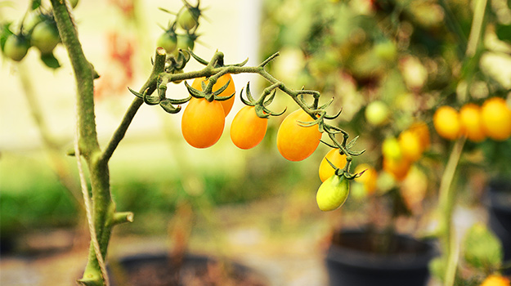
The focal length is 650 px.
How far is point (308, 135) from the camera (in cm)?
38.5
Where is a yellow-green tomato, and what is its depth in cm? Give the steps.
Position in the image: (333, 193)
Edge pixels: (320, 208), (345, 176)
Size in the image = √((345 - 320)² + (208 - 176)²) = 41 px
Actual size ≈ 2.4 cm
Distance = focal length · actual size / size in the image = 650 · 2.4 / 41 = 38.0 cm
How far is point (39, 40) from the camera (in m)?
0.475
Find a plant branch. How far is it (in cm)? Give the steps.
Position in the image: (136, 105)
Edge pixels: (103, 161), (164, 50)
Size in the image = √((164 - 103)² + (161 - 50)²) = 127 px
Actual size ≈ 7.8 cm
Distance = focal length · actual size / size in the image = 650 · 7.8 / 127 = 39.9 cm
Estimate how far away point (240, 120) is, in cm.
39.7
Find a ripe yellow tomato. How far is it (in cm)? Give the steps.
Position in the image: (298, 136)
Edge pixels: (294, 160), (300, 109)
Size in the image = √((300 - 294)² + (160 - 109)²) = 51 px
Actual size ≈ 3.1 cm
Distance = focal length · actual size / size in the image = 650 · 3.1 / 51 = 39.5 cm
